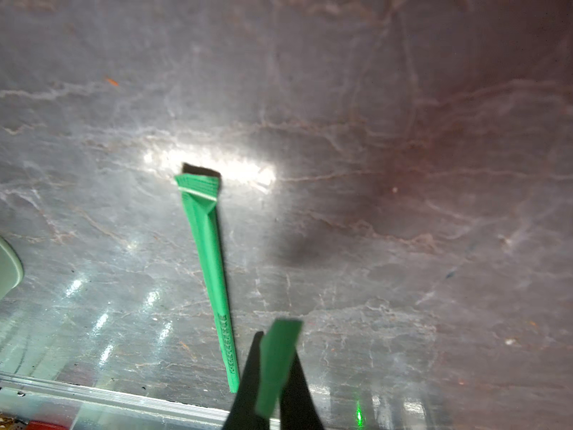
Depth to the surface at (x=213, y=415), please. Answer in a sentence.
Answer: I'd estimate 33.2 cm.
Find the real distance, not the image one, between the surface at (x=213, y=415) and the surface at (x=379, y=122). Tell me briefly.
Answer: Estimated: 40.7 cm.
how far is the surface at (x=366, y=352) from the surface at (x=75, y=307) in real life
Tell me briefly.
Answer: Around 19.2 cm.
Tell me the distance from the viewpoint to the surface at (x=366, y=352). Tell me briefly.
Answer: Maybe 15.8 cm.
